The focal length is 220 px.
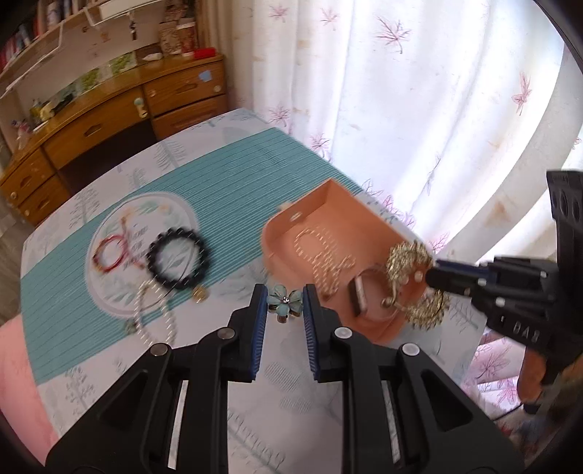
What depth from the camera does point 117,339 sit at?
0.19m

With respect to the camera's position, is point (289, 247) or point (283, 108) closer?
point (289, 247)

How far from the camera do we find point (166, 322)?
0.704ft

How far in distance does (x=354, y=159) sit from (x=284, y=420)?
466 mm

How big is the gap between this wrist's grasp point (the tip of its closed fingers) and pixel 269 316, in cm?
11.5

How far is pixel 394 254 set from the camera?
0.16m

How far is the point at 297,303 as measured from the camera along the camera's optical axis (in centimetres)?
12.3

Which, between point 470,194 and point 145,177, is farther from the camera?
point 145,177

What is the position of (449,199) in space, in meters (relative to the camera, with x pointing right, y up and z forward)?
(0.270, 0.048, 0.293)

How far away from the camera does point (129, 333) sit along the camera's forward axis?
0.653 ft

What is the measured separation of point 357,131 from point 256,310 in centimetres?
39.9

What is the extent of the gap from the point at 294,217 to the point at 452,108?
0.31 meters

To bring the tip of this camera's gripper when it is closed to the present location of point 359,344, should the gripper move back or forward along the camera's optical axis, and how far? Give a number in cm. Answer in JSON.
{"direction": "back", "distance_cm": 6.1}

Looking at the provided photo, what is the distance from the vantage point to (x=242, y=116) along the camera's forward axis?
0.47 meters

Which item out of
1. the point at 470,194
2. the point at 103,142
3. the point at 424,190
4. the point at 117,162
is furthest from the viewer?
the point at 117,162

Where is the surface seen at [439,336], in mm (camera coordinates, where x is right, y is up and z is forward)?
(196, -136, 209)

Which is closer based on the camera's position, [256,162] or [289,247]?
[289,247]

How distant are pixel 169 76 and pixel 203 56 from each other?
0.16 m

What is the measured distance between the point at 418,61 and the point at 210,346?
16.50 inches

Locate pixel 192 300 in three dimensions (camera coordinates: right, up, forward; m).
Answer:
(-0.106, -0.082, 0.232)

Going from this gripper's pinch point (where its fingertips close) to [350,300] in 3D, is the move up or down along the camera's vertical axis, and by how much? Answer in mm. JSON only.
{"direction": "down", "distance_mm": 46}

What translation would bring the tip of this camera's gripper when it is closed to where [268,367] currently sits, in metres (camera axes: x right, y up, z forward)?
(-0.017, -0.106, 0.066)

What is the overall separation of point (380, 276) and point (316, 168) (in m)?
0.21

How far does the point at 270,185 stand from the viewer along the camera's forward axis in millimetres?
337

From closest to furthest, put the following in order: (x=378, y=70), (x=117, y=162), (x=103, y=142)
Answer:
(x=378, y=70)
(x=103, y=142)
(x=117, y=162)

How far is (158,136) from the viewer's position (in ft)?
2.58

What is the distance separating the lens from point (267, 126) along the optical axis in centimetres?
43.8
